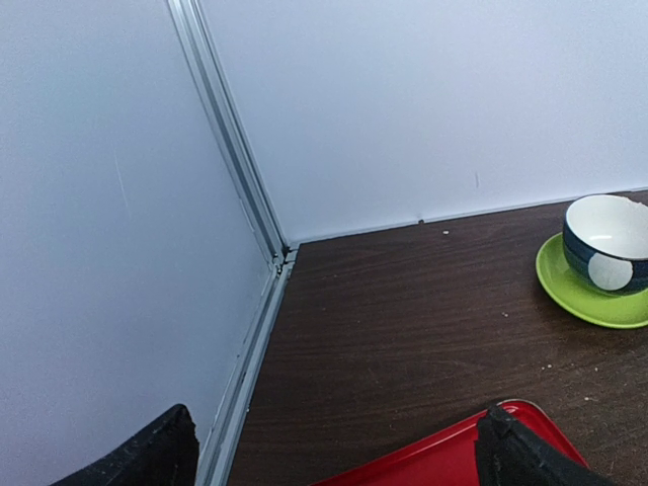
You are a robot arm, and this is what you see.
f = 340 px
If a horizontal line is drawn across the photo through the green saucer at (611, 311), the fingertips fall below it.
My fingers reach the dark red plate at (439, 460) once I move 7.1 cm right, 12.1 cm down and 5.7 cm forward.
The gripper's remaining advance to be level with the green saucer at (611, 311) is 13.1 cm.
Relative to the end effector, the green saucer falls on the right.
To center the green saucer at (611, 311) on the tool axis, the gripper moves 24.9 cm right and 5.7 cm down.
